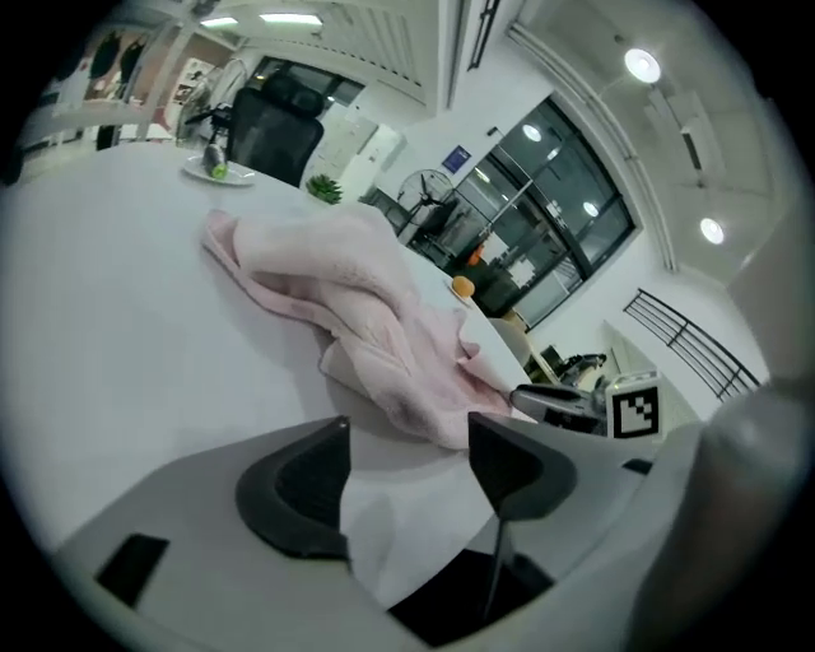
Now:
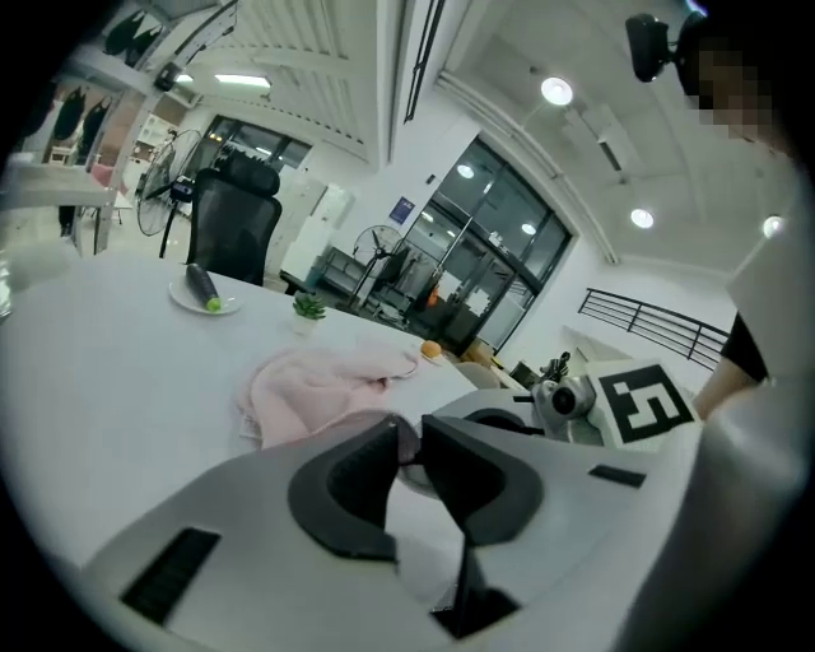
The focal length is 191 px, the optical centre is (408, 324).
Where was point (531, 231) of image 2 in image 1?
[592, 211]
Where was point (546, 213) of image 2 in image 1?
[613, 195]
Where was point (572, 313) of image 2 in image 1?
[616, 310]
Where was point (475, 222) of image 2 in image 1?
[535, 186]
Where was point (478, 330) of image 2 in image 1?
[515, 302]
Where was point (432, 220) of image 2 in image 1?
[486, 180]
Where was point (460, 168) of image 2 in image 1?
[526, 128]
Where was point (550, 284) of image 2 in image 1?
[601, 273]
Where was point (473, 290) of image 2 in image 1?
[519, 259]
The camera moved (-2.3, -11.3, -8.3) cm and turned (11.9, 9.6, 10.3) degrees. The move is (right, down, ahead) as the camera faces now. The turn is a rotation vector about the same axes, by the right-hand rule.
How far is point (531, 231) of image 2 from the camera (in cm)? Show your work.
Match in image 1: (592, 211)
Lens distortion: too large to triangulate
Depth ≈ 383.7 cm
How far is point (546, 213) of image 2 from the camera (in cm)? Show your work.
Match in image 1: (613, 195)
Lens distortion: too large to triangulate
Depth ≈ 374.0 cm
